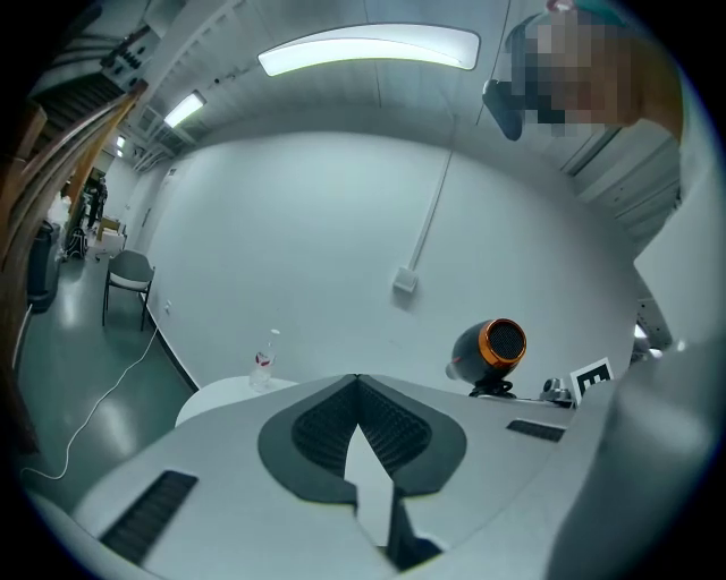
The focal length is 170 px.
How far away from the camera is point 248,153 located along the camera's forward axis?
107.8 centimetres

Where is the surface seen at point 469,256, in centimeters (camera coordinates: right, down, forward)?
(48.2, -15.1, 69.8)

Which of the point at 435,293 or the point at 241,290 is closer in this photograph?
the point at 435,293

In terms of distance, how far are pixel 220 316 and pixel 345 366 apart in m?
0.86

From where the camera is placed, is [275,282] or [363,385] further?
[275,282]

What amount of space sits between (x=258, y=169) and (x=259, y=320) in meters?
1.11

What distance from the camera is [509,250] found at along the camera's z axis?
665 mm

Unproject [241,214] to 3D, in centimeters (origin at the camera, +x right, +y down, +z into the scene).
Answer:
(-83.1, -51.4, 97.1)

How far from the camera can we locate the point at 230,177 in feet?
3.52

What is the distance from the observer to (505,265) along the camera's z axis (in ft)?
2.17

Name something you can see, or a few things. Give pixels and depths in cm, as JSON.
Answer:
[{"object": "hair dryer", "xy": [489, 352], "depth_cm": 16.3}]

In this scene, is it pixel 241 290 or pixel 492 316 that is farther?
pixel 241 290

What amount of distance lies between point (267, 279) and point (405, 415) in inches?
38.05

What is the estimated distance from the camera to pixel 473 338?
195mm

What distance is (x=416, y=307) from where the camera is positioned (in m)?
0.71

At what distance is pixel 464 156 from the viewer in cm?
75.9

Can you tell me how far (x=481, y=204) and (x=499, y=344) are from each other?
0.86 metres

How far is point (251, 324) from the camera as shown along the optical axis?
0.84 metres
